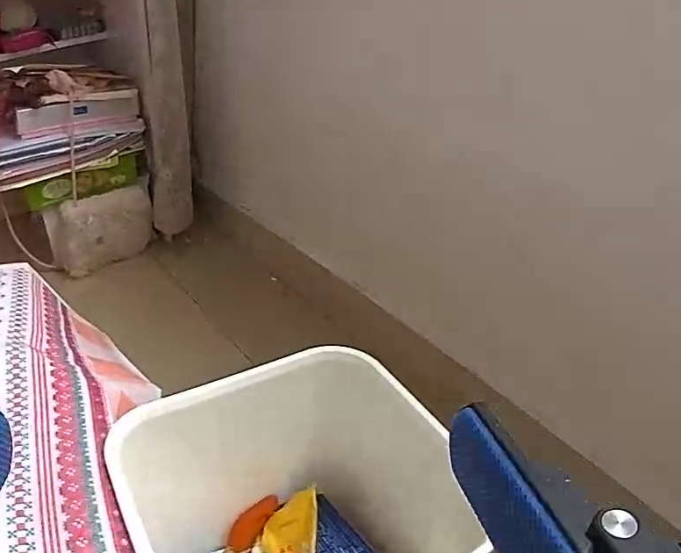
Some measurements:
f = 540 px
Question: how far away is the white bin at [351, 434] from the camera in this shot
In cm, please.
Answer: 47.0 centimeters.

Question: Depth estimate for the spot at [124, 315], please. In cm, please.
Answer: 90.5 centimeters.

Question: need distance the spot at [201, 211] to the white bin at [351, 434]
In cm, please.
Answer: 83.6 centimeters.

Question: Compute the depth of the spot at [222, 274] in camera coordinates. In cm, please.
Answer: 103.6 centimeters.

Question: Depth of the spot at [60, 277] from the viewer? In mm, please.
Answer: 995 millimeters.

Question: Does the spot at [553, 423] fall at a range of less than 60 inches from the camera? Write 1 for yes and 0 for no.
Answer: 1

